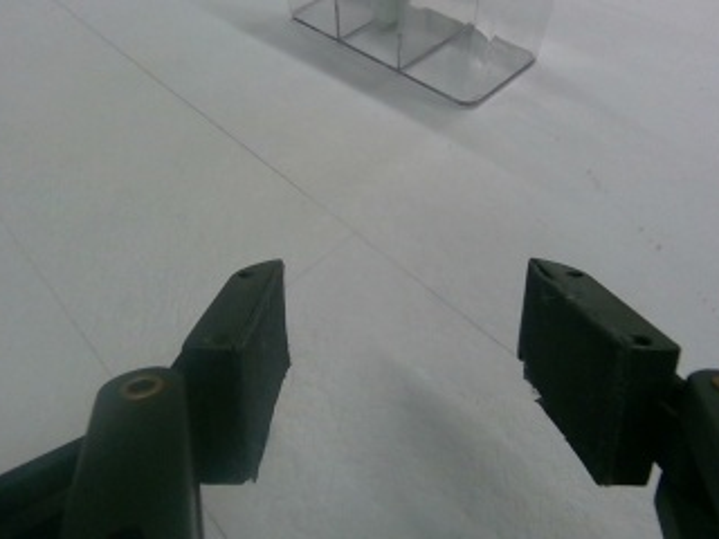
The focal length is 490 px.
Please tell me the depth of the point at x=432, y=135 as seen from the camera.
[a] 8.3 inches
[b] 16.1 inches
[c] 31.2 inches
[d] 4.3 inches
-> [a]
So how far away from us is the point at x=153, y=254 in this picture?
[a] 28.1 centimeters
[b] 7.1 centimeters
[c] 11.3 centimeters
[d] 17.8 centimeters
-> [d]
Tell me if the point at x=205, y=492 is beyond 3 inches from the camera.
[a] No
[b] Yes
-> [b]
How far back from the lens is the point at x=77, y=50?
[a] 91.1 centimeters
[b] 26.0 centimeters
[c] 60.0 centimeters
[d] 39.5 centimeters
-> [b]
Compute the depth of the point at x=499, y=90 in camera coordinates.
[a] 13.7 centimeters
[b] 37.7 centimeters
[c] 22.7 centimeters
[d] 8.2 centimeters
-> [c]
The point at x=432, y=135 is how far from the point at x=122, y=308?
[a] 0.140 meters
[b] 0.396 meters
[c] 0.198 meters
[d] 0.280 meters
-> [a]
